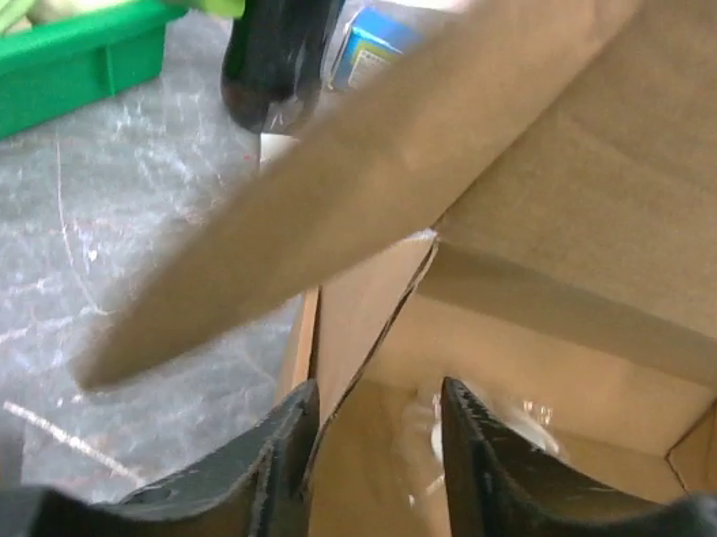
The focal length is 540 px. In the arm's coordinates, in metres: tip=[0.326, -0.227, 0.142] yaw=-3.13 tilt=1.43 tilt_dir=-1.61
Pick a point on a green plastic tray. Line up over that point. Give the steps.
Green plastic tray: pixel (21, 80)
Where the gripper would land: (291, 503)
Gap right in the image: about -0.164 m
Gap up in the image: about 0.185 m
Image right, in the arm's axes = (cos(yaw), sin(yaw)) = (cos(-3.13), sin(-3.13)) = (-1.000, -0.012)
Image up, in the arm's axes = (-sin(yaw), cos(yaw)) = (0.012, -1.000)
Move = gap right * image right + gap up * image up = -0.164 * (-1.000, -0.012) + 0.185 * (0.012, -1.000) = (0.166, -0.183) m
Target = tip + move = (0.326, -0.227) + (0.166, -0.183) = (0.492, -0.410) m
Length of the move = sqrt(0.166^2 + (-0.183)^2) = 0.247 m
Lined up already (within 0.02 m)? 0.247 >= 0.02, so no
